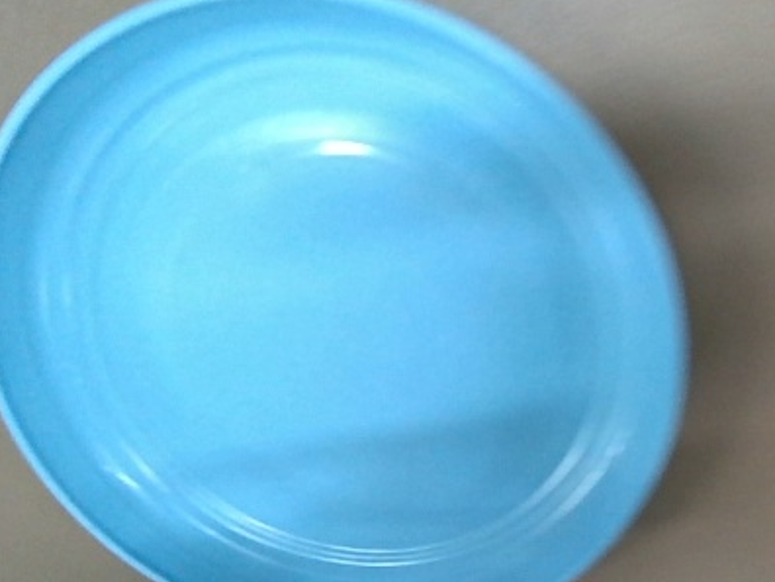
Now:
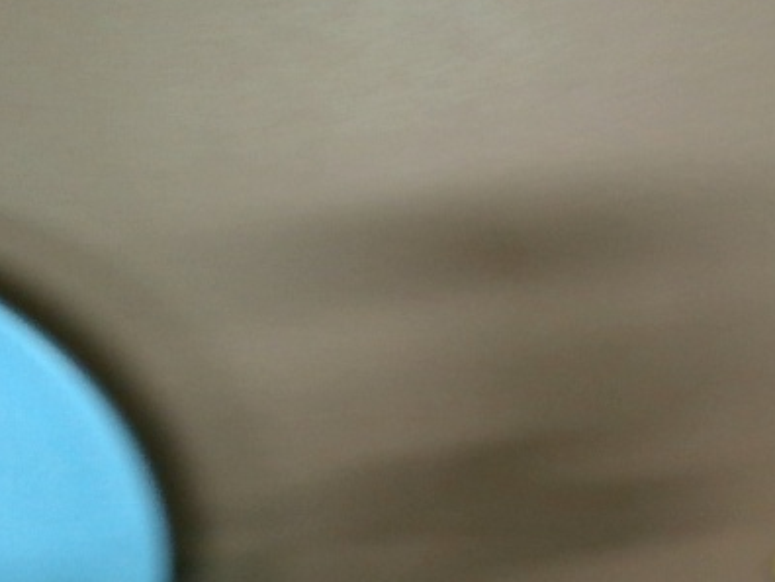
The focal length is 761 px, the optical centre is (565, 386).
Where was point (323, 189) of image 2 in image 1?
out of view
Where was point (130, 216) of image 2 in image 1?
out of view
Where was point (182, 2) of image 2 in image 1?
out of view
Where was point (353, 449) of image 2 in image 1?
out of view
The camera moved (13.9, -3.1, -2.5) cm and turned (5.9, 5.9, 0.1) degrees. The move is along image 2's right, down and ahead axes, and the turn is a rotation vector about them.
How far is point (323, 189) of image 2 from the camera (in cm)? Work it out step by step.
Same point in image 1: out of view, so can't triangulate
Depth ~ 23.7 cm
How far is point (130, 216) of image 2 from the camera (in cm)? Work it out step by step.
Same point in image 1: out of view, so can't triangulate
Depth ~ 23.3 cm
